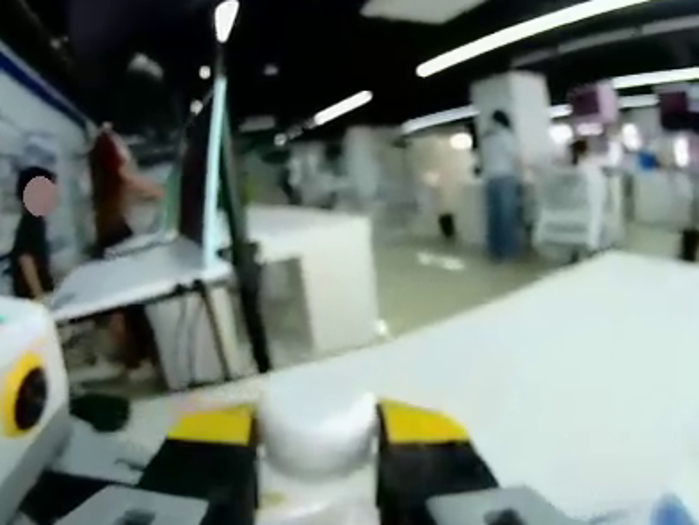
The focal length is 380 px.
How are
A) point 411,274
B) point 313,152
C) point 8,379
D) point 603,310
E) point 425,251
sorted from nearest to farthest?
point 8,379 → point 603,310 → point 411,274 → point 425,251 → point 313,152

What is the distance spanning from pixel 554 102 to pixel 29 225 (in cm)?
588.3

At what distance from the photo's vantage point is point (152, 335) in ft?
5.53

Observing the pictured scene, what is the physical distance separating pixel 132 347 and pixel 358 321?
1.27 meters

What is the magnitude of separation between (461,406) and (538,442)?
9.9 cm

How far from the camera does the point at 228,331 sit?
1.72 meters

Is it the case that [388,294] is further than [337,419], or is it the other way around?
[388,294]

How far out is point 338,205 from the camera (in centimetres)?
503.9

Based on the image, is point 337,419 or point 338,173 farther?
point 338,173

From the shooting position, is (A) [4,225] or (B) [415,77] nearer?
(A) [4,225]

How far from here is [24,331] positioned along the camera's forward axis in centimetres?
7.6

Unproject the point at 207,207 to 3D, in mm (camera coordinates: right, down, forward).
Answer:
(-173, -67, 436)

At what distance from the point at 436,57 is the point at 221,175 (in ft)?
15.68

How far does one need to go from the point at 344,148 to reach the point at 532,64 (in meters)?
2.95

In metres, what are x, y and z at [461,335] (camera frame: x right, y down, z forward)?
(0.167, 0.109, 0.538)

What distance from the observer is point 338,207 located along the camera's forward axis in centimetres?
504.4

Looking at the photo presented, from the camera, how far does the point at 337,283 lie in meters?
1.98

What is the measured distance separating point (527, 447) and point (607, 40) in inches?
219.62

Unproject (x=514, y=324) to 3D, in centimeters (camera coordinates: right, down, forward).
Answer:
(25.7, 9.8, 54.4)

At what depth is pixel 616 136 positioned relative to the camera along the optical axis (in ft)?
8.03

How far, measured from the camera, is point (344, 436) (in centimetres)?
8.9

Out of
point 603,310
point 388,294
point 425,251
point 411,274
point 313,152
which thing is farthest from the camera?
point 313,152

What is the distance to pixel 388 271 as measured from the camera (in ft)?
12.37
